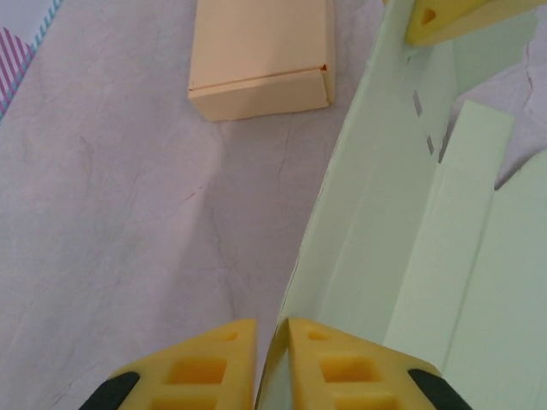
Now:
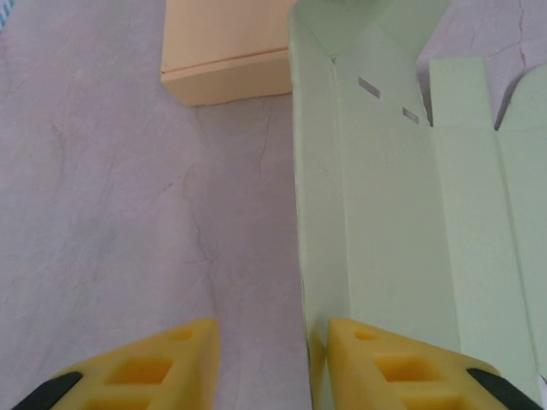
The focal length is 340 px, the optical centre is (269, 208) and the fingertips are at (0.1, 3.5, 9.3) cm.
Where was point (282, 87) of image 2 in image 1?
[302, 105]
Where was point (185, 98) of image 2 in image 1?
[210, 114]
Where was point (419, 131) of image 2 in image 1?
[429, 162]
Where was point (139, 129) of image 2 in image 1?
[163, 142]
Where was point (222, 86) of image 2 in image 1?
[245, 103]
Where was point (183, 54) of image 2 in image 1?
[210, 73]
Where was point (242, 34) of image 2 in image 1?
[267, 55]
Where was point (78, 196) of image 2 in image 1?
[103, 204]
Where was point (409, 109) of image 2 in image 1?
[432, 138]
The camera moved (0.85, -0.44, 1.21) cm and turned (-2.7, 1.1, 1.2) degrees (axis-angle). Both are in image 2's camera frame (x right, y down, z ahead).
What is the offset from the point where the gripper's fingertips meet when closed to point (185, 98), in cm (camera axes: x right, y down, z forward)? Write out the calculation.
Match in image 1: (210, 114)
Lens distortion: small
Without the rotation = (210, 114) rotated by (2.7, -1.1, -1.2) degrees = (200, 97)
Disparity in x = 200 − 185 = 15 px
Pixels from centre = 200 − 269 = -69 px
Depth = (focal length × move right − pixels from centre × move ahead) / disparity = (340 × 0.85 − (-69) × 1.21) / 15 = (289 − (-83.49)) / 15 = 372.49 / 15 = 24.8 cm
Right of the camera = (x − centre x) × depth / focal length = (185 − 269) × 24.8 / 340 = -6.1 cm
Down from the camera = (y − centre y) × depth / focal length = (98 − 208) × 24.8 / 340 = -8.0 cm
Offset = (right, down, depth) − fingertips = (-6.1, -8.0, 24.8) − (0.1, 3.5, 9.3) = (-6.2, -11.5, 15.5) cm
Would closing now pinch that exact spot? no
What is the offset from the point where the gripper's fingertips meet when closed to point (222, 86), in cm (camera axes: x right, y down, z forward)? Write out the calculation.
Match in image 1: (245, 103)
Lens distortion: small
Without the rotation = (245, 103) rotated by (2.7, -1.1, -1.2) degrees = (236, 86)
Disparity in x = 236 − 222 = 14 px
Pixels from centre = 236 − 269 = -33 px
Depth = (focal length × move right − pixels from centre × move ahead) / disparity = (340 × 0.85 − (-33) × 1.21) / 14 = (289 − (-39.93)) / 14 = 328.93 / 14 = 23.5 cm
Right of the camera = (x − centre x) × depth / focal length = (222 − 269) × 23.5 / 340 = -3.2 cm
Down from the camera = (y − centre y) × depth / focal length = (86 − 208) × 23.5 / 340 = -8.4 cm
Offset = (right, down, depth) − fingertips = (-3.2, -8.4, 23.5) − (0.1, 3.5, 9.3) = (-3.3, -11.9, 14.2) cm
Would closing now pinch that exact spot? no
